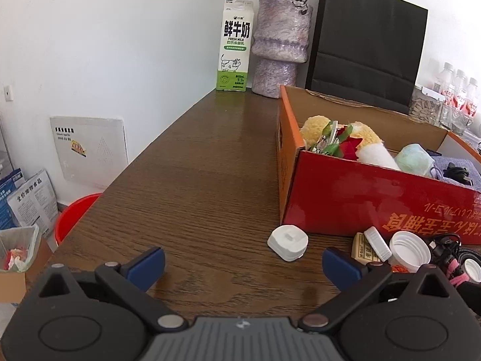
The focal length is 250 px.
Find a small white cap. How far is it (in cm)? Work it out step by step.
Location: (287, 240)
Opposite edges: (275, 229), (303, 254)
Apparent size = √((303 − 275)² + (254 − 229)²) = 38 px
Actual size ≈ 2.8 cm
Distance from the camera = focal length × actual size / apparent size = 250 × 2.8 / 38 = 18.4 cm
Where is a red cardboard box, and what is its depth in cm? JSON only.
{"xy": [331, 195], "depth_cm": 16.8}
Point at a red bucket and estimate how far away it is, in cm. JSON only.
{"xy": [72, 215], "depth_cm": 80.7}
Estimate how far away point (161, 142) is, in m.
0.308
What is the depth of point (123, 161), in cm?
85.4
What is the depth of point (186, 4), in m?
0.533
